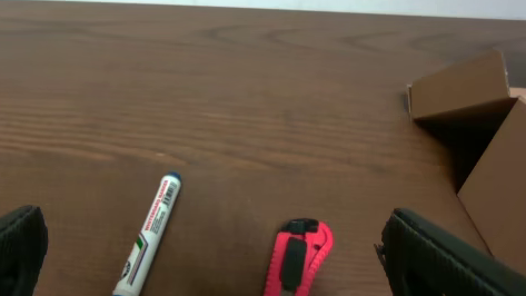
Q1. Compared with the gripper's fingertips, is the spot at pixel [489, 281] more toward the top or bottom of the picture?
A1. bottom

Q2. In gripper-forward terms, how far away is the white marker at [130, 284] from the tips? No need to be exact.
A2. 74 mm

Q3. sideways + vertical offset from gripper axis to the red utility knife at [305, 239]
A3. 65 mm right and 121 mm down

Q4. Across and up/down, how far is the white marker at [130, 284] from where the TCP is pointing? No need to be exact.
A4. 47 mm left and 122 mm down

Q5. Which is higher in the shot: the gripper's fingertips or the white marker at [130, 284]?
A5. the gripper's fingertips

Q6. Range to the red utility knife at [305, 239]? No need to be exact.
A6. 245 mm

